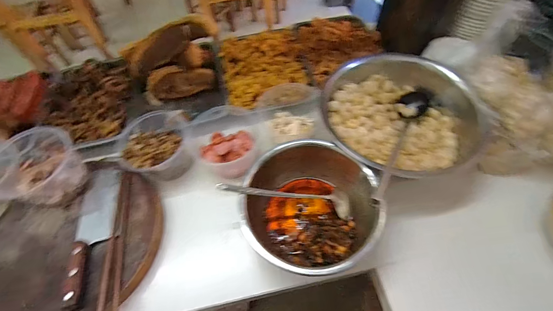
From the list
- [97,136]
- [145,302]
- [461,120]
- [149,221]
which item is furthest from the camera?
[97,136]

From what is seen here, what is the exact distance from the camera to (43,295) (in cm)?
54.0

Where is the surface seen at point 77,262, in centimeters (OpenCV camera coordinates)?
(-38.5, 20.6, 52.8)

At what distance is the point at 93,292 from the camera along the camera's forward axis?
508mm

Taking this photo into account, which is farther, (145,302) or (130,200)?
(130,200)

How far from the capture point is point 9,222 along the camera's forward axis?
57.7cm

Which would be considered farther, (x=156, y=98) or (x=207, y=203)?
(x=156, y=98)

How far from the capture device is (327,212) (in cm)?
61.5

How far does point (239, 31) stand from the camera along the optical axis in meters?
2.38

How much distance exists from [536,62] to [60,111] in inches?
51.32

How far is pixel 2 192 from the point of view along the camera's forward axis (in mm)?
619

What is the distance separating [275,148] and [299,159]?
104 mm

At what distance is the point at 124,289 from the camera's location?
51.3cm

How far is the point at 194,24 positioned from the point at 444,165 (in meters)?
0.79

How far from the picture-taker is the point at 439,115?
0.70 metres

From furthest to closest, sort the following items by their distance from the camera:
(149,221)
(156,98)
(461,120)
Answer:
(156,98) > (461,120) > (149,221)

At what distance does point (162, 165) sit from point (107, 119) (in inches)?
12.37

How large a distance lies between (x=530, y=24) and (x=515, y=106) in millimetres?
231

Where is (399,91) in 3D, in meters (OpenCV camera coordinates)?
(0.335, -0.175, 0.745)

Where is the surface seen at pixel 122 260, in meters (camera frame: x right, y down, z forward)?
(-0.303, 0.207, 0.538)

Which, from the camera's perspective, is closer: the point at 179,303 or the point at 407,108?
the point at 179,303

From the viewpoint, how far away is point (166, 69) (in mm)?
832

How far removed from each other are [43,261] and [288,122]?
60.7 centimetres
